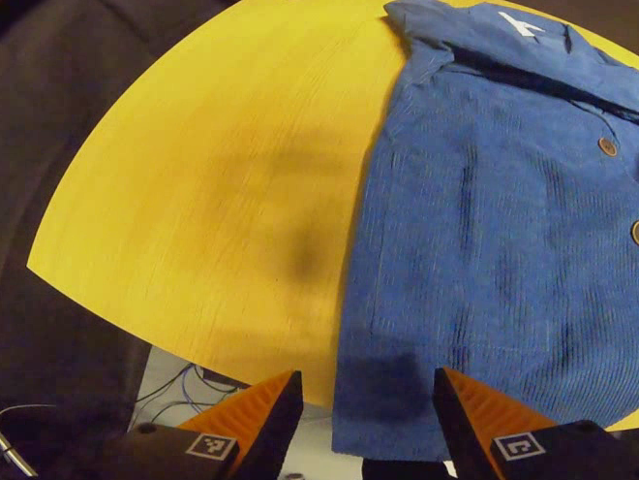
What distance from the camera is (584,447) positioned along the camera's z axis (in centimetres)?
4.3

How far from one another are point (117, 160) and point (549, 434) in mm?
423

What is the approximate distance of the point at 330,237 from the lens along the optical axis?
0.215m

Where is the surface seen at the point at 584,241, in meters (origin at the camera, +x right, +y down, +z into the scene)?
(0.181, -0.004, 0.157)

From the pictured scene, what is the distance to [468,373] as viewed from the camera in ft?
0.481

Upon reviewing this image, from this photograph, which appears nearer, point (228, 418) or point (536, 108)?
point (228, 418)

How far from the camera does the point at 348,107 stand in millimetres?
257

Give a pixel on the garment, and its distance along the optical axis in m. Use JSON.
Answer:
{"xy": [521, 233], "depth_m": 0.174}

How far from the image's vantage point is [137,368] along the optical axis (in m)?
0.945

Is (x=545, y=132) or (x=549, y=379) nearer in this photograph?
(x=549, y=379)

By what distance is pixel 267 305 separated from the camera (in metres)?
0.206

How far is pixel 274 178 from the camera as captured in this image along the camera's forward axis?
24.1 centimetres

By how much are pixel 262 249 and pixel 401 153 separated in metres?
0.129

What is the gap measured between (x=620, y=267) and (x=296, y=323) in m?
0.236

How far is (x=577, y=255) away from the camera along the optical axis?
15.5 centimetres

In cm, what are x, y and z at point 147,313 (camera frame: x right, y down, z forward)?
(-14.5, 6.3, 22.2)

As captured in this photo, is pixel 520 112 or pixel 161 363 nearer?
pixel 520 112

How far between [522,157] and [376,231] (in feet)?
0.447
